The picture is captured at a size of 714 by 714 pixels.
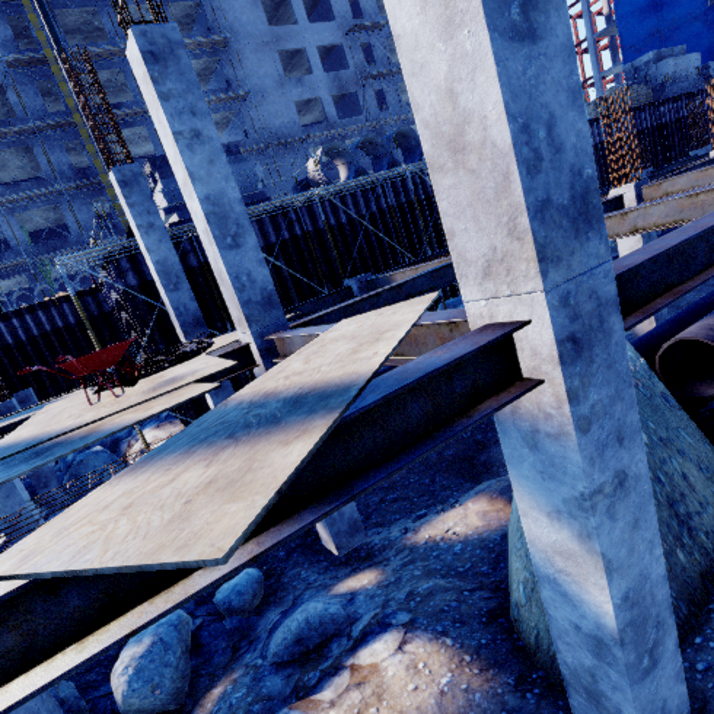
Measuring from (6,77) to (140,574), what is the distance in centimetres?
4288

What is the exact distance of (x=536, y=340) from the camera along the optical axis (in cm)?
267

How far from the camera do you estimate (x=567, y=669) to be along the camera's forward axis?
354 centimetres

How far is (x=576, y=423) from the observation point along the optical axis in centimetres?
268

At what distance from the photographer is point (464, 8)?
2.35m

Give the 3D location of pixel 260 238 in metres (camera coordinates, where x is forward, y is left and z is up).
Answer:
(16.68, 3.42, 4.08)

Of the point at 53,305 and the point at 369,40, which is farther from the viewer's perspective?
the point at 369,40

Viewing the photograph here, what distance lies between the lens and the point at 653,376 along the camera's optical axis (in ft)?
21.1

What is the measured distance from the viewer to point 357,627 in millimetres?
5986

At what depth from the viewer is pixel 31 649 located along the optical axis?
5.13ft

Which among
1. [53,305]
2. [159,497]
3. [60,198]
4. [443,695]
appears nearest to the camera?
[159,497]

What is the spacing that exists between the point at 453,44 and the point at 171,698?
8.12 meters

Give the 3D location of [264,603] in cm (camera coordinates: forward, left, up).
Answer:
(798, 167, -447)

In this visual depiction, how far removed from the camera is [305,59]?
47.1 meters

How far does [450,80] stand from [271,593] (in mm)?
8385

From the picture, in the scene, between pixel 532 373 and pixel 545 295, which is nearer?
pixel 545 295

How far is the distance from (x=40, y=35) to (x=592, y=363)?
4156cm

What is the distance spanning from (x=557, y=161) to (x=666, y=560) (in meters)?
4.29

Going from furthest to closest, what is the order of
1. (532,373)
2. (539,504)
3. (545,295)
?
(539,504), (532,373), (545,295)

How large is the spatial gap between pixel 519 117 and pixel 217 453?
2.15 m

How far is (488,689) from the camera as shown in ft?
15.2

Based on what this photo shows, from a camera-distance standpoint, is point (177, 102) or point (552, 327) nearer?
point (552, 327)

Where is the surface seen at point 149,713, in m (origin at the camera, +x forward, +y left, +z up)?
(6.31, 3.06, -5.25)
